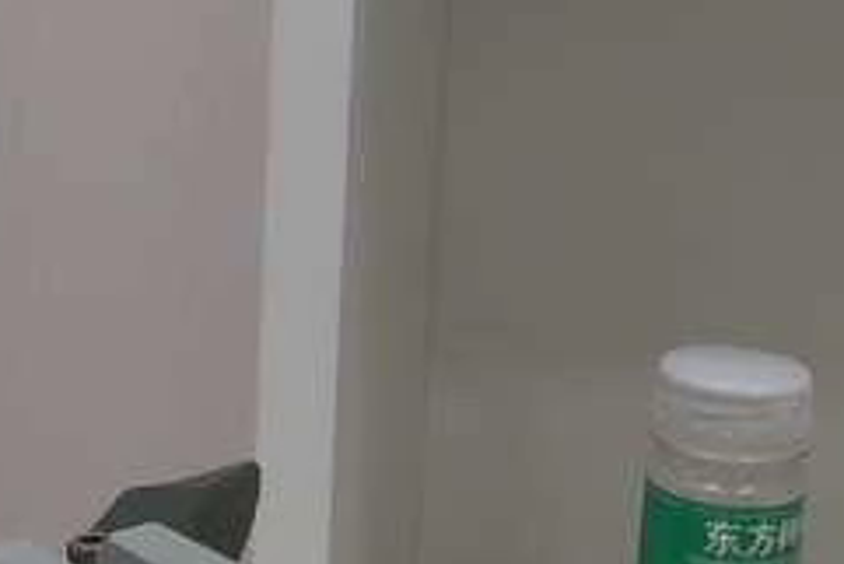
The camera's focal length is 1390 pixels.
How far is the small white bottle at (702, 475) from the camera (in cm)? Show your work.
Actual span ≈ 3.9 cm
Edge pixels: (644, 471), (805, 484)
Apparent span = √((805 − 644)² + (484 − 471)²) = 162 px
Depth = focal length × actual span ÷ apparent span = 1390 × 3.9 ÷ 162 = 33.5 cm
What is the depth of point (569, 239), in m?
0.547
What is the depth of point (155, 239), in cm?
56.3
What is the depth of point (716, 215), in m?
0.544
